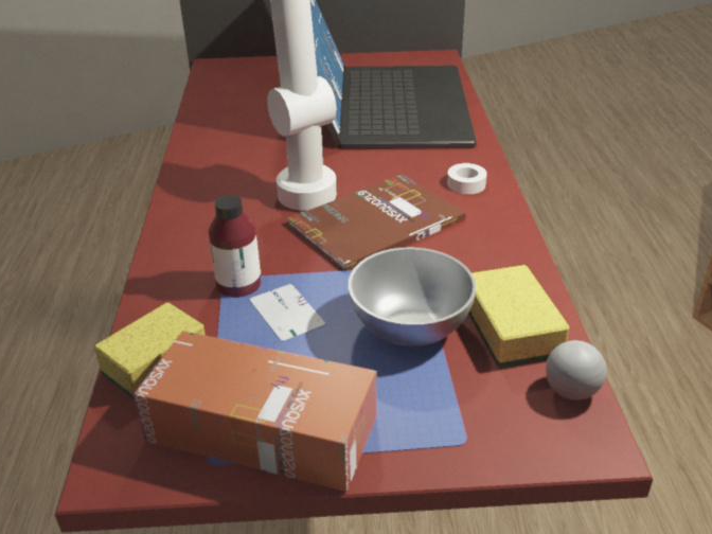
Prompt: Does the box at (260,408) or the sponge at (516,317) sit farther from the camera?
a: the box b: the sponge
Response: b

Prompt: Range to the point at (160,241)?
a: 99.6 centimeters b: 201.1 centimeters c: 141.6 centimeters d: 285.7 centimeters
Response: a

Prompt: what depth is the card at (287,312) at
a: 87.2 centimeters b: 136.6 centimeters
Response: a

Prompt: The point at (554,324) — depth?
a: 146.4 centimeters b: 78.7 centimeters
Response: b

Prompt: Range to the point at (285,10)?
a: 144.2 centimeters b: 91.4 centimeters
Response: b

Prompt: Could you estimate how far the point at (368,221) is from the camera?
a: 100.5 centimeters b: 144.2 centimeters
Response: a

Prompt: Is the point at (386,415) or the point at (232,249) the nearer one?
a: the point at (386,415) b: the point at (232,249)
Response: a

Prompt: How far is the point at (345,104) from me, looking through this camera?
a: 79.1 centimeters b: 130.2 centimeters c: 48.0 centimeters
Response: b

